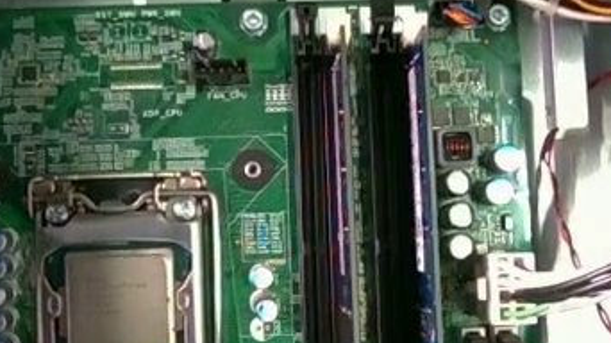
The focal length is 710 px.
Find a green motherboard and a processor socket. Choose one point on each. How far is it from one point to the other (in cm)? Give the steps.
Green motherboard: pixel (74, 100), depth ≈ 20.4 cm
Processor socket: pixel (115, 304), depth ≈ 19.5 cm
Gap across the image ≈ 5.9 cm
Depth gap = 20.4 - 19.5 = 0.9 cm
Distance = √(gap across the image² + depth gap²) = √(5.9² + 0.9²) = 6.0 cm
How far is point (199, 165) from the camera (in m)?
0.205
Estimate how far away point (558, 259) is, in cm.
21.7
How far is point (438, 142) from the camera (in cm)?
20.0
